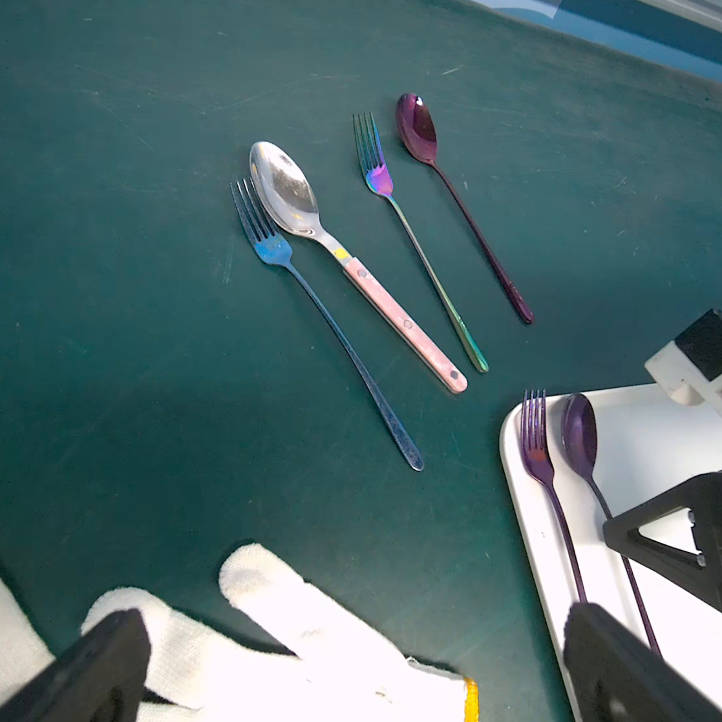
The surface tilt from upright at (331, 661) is 87°.
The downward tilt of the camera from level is 62°.
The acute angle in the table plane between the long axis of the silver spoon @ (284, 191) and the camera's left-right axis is 40°.
